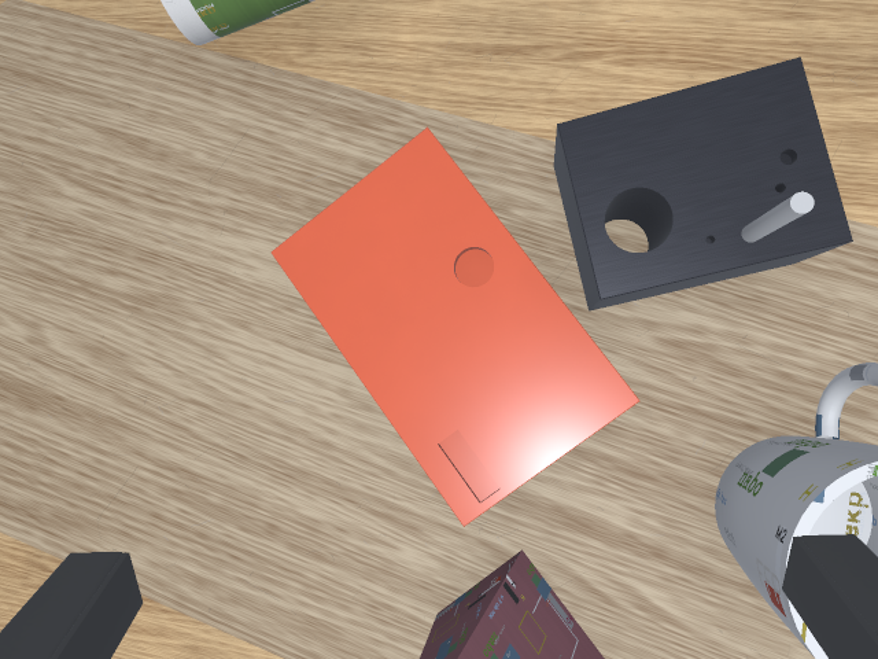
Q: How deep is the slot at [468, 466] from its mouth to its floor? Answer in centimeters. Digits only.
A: 0.4
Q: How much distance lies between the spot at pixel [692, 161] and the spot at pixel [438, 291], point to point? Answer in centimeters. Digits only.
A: 14.7
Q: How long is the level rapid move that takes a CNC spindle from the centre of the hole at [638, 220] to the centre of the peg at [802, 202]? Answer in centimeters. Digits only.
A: 4.9
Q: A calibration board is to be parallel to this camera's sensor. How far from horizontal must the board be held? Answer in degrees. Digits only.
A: 10
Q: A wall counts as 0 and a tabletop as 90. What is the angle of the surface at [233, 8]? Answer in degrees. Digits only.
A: 15
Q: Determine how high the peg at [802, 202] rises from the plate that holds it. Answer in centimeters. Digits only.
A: 5.4
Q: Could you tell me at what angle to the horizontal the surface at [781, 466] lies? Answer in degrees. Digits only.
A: 87
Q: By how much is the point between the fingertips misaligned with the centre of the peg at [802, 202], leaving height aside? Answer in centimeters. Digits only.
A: 14.3
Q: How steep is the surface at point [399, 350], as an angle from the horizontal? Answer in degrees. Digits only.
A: 0
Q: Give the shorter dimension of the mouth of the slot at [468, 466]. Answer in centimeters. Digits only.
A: 1.4
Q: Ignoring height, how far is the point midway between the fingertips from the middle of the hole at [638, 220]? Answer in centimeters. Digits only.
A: 11.7
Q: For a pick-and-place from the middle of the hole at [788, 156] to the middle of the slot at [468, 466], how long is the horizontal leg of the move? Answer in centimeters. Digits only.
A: 21.3
